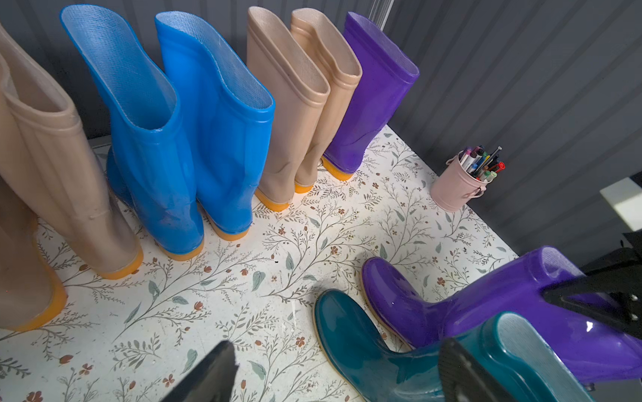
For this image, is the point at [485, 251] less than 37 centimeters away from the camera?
no
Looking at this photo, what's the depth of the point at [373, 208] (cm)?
56.9
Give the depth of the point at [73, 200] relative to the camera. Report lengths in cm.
24.0
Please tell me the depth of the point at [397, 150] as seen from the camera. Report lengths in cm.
71.1
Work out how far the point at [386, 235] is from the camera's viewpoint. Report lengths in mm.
536
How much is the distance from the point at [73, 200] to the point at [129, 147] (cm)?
7.1
